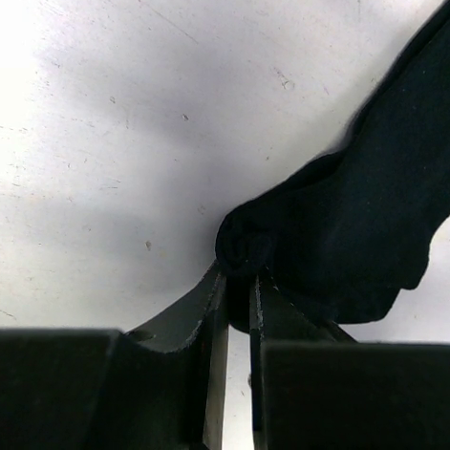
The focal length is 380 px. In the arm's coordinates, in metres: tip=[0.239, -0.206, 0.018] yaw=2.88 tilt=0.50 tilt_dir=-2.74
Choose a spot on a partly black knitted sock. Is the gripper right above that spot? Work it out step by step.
Partly black knitted sock: pixel (342, 235)
Spot straight below the gripper: (232, 250)
Error right in the image ≈ 0.050 m
Error up in the image ≈ -0.001 m
Image right, in the arm's axes = (cos(yaw), sin(yaw)) = (cos(2.88), sin(2.88)) = (-0.966, 0.259)
Image up, in the arm's axes = (-sin(yaw), cos(yaw)) = (-0.259, -0.966)
Move = error right * image right + error up * image up = 0.050 * (-0.966, 0.259) + (-0.001) * (-0.259, -0.966) = (-0.048, 0.014) m
Goal = tip + move = (0.239, -0.206) + (-0.048, 0.014) = (0.191, -0.192) m
Distance to move = sqrt((-0.048)^2 + 0.014^2) = 0.050 m
Lined up (within 0.02 m)? 0.050 >= 0.02, so no
